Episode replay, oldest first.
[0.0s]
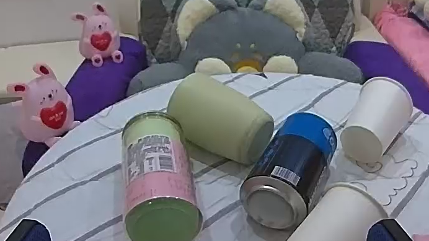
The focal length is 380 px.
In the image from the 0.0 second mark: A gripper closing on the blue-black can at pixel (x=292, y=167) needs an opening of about 0.056 metres.
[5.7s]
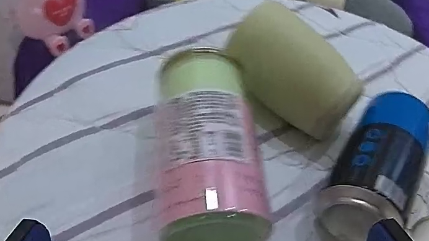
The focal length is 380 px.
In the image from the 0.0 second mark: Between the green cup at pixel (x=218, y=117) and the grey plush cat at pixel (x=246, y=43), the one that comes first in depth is the green cup.
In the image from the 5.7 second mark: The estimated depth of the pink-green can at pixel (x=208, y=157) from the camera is 0.200 metres.
